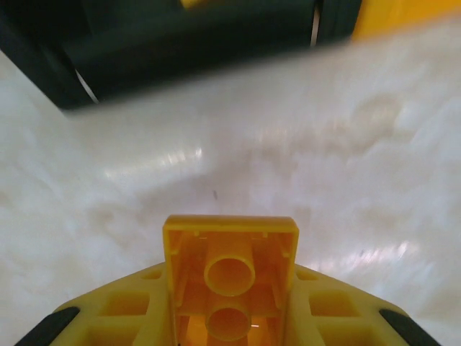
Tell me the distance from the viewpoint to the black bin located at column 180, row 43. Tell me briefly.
Somewhere near 104 millimetres.
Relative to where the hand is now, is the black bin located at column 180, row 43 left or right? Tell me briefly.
Left, that's it.
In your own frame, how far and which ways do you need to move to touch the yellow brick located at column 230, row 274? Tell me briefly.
Move 1 millimetre right, 17 millimetres up and 15 millimetres back.
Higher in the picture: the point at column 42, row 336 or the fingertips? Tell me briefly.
The fingertips are higher in the picture.
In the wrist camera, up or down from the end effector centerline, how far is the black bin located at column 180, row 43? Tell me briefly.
Approximately 70 millimetres up.
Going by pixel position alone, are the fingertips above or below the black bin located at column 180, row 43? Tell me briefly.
In the image, the fingertips are below the black bin located at column 180, row 43.
